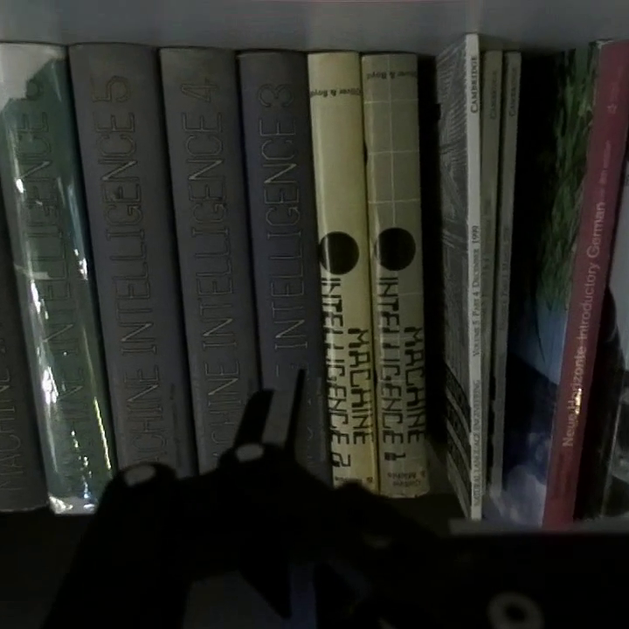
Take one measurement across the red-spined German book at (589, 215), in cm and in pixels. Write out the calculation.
Actual span ~ 21.8 cm
Edges: (577, 490), (598, 43)
Span in pixels = sqrt((598 - 577)**2 + (490 - 43)**2) = 447 px
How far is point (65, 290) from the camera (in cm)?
31.8
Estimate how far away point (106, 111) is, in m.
0.292
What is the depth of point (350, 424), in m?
0.351
